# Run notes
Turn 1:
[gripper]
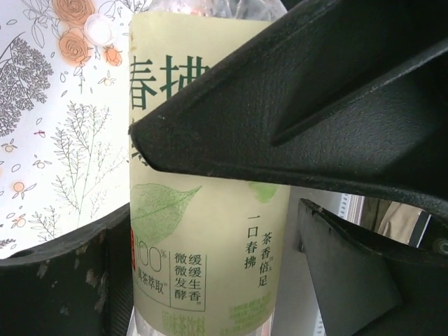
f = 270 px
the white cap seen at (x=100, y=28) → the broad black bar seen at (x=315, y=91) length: 303 mm
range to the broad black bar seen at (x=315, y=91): 65 mm
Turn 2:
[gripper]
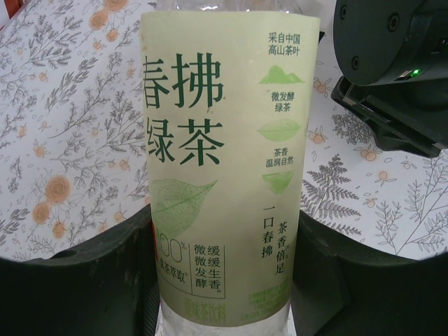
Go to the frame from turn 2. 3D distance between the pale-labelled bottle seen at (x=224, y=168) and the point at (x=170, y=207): 22 mm
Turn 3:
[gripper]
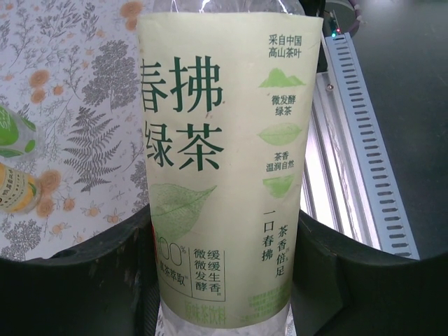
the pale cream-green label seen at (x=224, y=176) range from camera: 78 mm
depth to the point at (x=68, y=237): 392 mm
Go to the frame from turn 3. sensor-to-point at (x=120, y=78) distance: 482 mm
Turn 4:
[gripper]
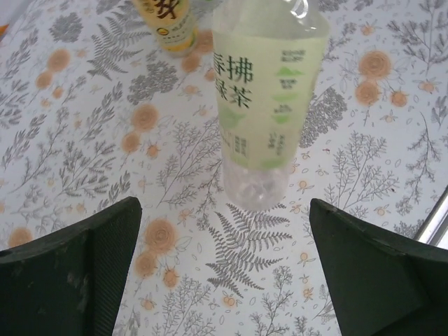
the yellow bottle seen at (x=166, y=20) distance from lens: 334 mm
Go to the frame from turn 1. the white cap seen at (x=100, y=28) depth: 291 mm
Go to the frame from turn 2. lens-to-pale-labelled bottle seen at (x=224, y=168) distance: 76 mm
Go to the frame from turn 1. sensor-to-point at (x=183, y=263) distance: 88 mm
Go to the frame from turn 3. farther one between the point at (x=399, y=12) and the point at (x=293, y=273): The point at (x=399, y=12)
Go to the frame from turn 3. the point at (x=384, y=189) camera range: 358 mm
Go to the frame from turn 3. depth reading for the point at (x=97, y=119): 457 mm
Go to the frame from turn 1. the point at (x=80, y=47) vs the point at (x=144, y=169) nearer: The point at (x=144, y=169)
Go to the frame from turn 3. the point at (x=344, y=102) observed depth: 407 mm
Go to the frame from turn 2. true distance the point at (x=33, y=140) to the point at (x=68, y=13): 206 mm
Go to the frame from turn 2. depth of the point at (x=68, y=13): 423 mm
